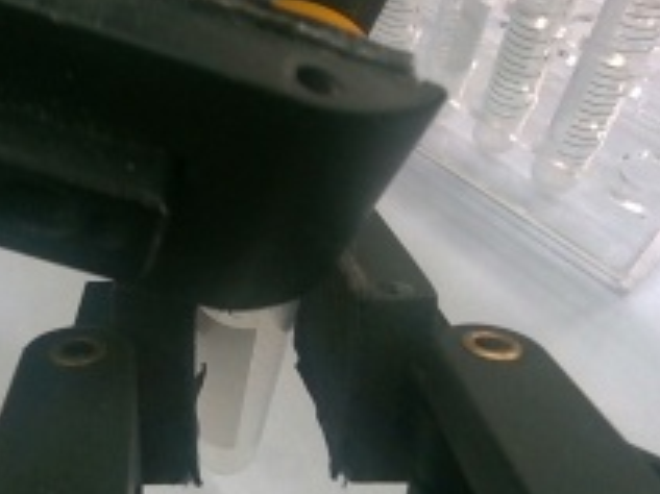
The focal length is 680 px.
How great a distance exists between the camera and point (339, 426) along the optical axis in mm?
97

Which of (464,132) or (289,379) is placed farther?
(464,132)

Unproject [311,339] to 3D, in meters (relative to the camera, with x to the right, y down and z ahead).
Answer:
(-0.003, 0.014, 0.107)

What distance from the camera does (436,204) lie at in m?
0.250

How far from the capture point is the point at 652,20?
19.1 cm

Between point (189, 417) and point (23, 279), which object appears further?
point (23, 279)

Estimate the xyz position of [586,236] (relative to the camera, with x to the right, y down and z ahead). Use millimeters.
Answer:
(82, -4, 244)

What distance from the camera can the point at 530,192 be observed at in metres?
0.246

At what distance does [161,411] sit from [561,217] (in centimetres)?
18.7

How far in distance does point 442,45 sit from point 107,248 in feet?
0.652

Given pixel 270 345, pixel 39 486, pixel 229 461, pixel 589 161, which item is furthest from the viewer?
pixel 589 161

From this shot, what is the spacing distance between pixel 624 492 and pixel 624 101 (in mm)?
160

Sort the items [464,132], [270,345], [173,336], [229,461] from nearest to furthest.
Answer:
[173,336], [270,345], [229,461], [464,132]

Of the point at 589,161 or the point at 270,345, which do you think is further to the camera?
the point at 589,161

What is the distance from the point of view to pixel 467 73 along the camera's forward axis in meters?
0.235

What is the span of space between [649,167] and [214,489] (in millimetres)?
149

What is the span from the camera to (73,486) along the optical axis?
59 millimetres

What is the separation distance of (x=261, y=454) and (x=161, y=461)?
0.319 ft

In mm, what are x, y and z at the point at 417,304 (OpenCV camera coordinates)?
(11, 7, 91)

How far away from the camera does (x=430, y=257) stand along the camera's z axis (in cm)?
23.4

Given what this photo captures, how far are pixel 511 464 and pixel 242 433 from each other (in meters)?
0.069

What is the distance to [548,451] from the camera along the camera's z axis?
0.234ft

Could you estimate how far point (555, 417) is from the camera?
0.077 meters
